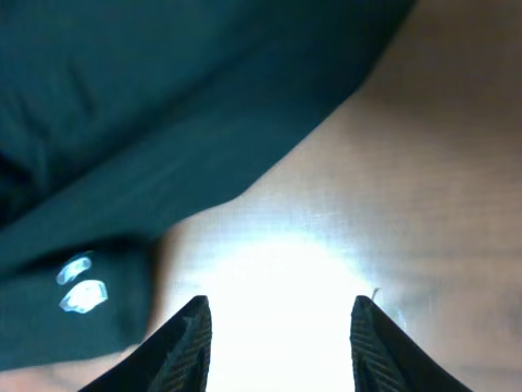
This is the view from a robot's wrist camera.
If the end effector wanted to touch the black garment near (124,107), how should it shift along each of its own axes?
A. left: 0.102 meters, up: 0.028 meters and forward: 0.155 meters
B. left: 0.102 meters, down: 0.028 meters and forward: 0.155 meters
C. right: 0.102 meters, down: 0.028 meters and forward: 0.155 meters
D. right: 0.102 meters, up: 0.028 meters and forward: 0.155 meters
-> A
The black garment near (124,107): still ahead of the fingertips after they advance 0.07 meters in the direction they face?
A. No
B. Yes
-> B
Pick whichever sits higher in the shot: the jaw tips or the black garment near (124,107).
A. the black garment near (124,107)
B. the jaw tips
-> A
